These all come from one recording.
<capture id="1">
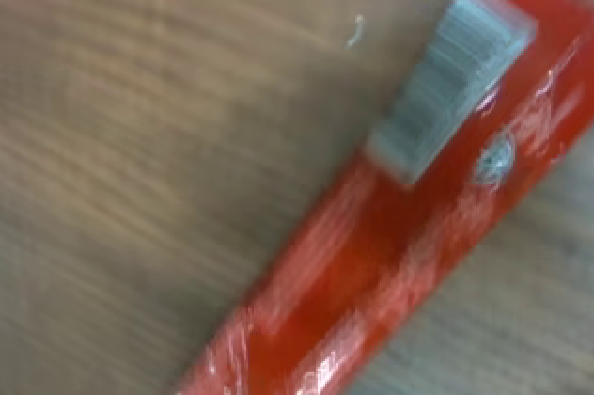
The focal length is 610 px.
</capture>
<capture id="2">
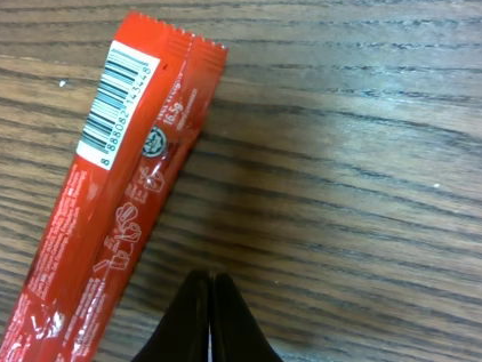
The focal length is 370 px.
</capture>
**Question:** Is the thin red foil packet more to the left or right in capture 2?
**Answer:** left

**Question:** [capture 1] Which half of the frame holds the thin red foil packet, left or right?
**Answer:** right

